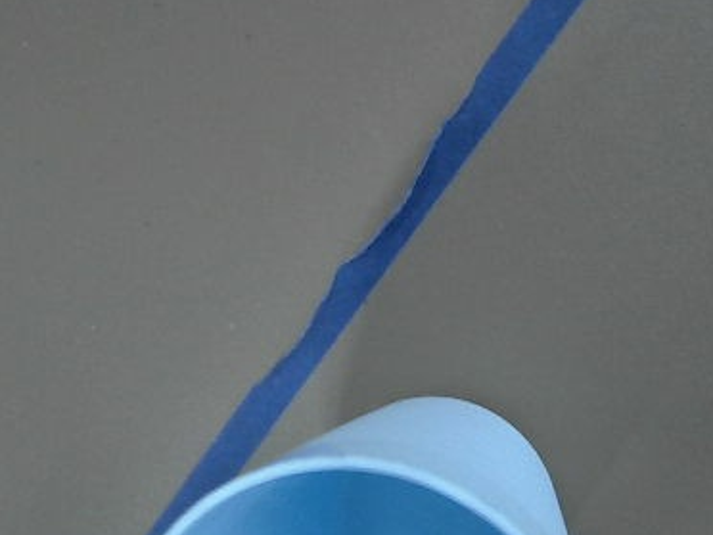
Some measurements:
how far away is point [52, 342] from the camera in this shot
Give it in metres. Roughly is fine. 0.24 m
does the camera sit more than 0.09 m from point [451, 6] Yes
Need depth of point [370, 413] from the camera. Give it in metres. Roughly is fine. 0.22 m
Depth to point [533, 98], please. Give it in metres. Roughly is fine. 0.20 m
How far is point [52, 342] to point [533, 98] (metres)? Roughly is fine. 0.14 m
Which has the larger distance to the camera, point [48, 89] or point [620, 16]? Point [48, 89]
